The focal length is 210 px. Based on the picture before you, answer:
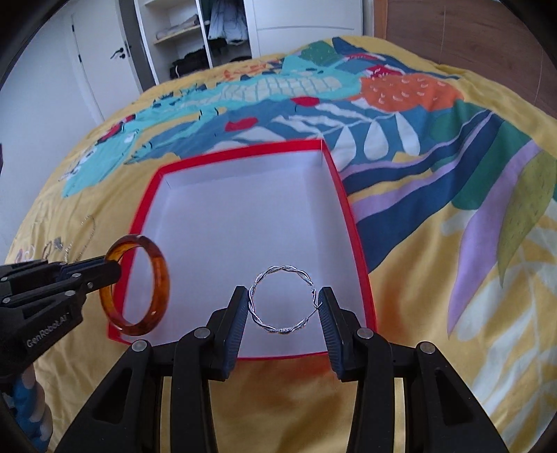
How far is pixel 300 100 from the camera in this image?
36.1 centimetres

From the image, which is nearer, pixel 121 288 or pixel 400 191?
pixel 121 288

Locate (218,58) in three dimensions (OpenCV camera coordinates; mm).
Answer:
(-466, -1284, 1079)

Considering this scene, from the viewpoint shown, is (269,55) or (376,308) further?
(269,55)

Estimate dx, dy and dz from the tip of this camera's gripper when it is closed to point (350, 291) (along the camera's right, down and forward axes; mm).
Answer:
(48, 3, 22)

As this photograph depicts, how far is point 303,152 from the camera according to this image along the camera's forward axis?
0.22m

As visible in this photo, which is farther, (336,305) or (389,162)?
(389,162)

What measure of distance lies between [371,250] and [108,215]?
355mm

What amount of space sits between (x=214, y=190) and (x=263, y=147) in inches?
2.91

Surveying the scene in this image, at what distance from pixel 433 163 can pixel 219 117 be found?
1.255ft

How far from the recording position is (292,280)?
17.1 cm

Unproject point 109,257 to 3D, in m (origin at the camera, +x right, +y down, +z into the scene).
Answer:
(-0.138, 0.016, 0.129)

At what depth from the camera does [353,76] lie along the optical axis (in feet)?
1.36

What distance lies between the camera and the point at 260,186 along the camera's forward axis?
0.23 meters

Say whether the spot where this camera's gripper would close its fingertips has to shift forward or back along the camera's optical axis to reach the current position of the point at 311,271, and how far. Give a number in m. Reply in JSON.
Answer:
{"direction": "forward", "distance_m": 0.044}

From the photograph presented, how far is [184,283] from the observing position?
0.18 m

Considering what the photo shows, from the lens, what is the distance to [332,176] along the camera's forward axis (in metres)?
0.19

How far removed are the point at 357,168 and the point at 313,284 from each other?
141 mm

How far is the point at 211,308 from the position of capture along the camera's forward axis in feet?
0.54

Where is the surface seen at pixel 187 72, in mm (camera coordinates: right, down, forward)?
(-679, -1162, 1062)

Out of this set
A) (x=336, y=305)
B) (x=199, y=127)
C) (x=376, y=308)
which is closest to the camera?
(x=336, y=305)

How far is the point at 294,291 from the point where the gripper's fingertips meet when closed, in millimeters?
38

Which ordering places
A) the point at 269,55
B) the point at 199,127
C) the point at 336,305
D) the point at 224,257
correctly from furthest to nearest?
the point at 269,55 > the point at 199,127 > the point at 224,257 > the point at 336,305

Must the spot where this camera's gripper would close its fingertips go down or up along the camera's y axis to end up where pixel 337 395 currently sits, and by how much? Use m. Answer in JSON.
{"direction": "down", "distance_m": 0.067}

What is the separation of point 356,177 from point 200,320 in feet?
0.67

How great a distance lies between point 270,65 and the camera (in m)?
0.61

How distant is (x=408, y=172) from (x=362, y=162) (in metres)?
0.06
